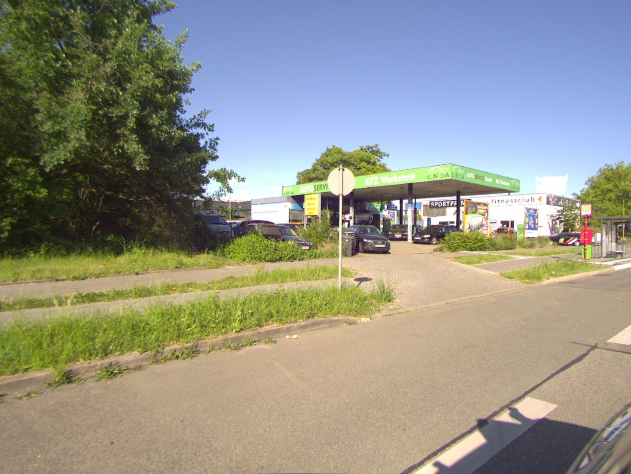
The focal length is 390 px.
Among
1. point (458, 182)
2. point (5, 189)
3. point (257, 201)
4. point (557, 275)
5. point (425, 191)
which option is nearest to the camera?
point (5, 189)

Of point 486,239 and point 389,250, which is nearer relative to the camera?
point 389,250

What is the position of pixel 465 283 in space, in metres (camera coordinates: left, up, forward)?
(-4.65, -1.36, 12.34)

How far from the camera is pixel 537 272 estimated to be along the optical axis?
14641 mm

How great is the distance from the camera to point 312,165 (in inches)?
2306

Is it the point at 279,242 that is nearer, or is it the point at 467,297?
the point at 467,297

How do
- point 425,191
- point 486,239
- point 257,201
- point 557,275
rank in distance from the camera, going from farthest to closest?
point 257,201, point 425,191, point 486,239, point 557,275

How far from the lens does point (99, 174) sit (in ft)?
64.9

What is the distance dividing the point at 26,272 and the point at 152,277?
284 cm

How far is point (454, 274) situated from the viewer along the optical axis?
14.1 m

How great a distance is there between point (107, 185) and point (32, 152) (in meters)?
10.0

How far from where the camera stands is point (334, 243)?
2062 cm

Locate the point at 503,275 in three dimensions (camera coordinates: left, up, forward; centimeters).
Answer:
(-686, -134, 1464)

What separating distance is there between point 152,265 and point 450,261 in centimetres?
1334

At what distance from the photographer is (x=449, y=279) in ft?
41.9

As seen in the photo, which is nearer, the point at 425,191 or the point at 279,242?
the point at 279,242

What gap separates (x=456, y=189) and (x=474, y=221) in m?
9.41

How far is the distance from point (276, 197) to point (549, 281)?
3269 centimetres

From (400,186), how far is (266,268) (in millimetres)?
25055

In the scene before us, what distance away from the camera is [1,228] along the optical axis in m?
10.6

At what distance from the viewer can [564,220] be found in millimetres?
51519

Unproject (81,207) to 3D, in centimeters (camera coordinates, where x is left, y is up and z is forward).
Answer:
(1278, 153, 2092)

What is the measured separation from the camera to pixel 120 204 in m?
17.7
